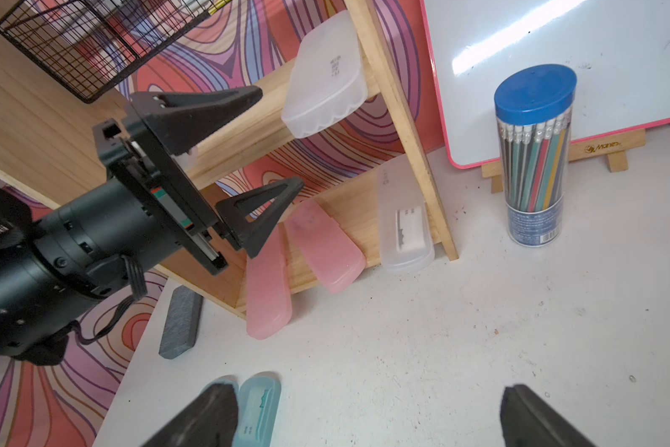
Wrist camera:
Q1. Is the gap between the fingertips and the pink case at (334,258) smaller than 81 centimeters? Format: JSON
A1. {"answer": true}

